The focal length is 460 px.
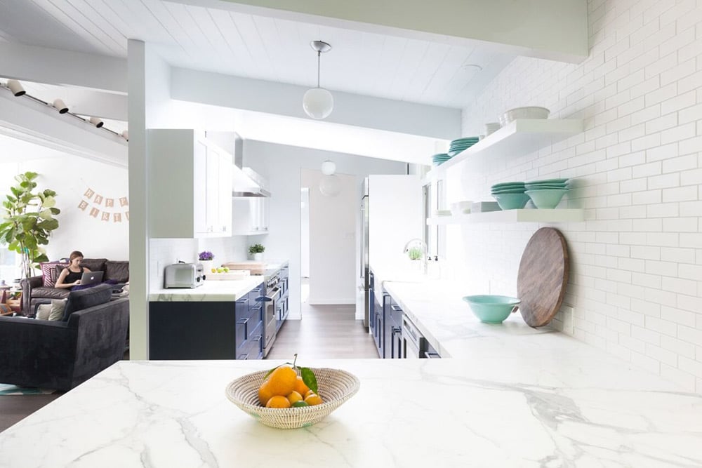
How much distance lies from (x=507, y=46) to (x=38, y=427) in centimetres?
223

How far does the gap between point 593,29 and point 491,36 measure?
1.49 ft

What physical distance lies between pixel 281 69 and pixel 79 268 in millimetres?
5828

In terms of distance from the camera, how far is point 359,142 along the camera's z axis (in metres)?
5.46

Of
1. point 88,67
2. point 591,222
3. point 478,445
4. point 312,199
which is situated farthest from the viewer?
point 312,199

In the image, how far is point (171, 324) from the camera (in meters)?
3.54

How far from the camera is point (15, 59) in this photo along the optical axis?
12.3 ft

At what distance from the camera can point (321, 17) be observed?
78.9 inches

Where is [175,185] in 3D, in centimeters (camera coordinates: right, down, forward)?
(-134, -37, 353)

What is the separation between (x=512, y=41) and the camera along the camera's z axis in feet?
6.82

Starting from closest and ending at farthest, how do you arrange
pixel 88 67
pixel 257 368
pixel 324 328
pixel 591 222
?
pixel 257 368 → pixel 591 222 → pixel 88 67 → pixel 324 328

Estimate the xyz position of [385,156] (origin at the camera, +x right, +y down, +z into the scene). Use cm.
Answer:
(45, -101, 601)

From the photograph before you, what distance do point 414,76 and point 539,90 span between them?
1132 mm

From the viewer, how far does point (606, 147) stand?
1.96 meters

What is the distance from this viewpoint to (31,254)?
25.3ft

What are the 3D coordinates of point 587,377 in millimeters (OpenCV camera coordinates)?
(830, 503, 1627)

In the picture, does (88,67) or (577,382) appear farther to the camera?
(88,67)

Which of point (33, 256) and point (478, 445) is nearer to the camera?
point (478, 445)

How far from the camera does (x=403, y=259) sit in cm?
641

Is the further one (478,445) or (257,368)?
(257,368)

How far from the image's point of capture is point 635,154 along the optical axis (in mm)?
1765

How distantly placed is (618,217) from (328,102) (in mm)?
1984

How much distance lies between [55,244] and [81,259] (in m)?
1.39
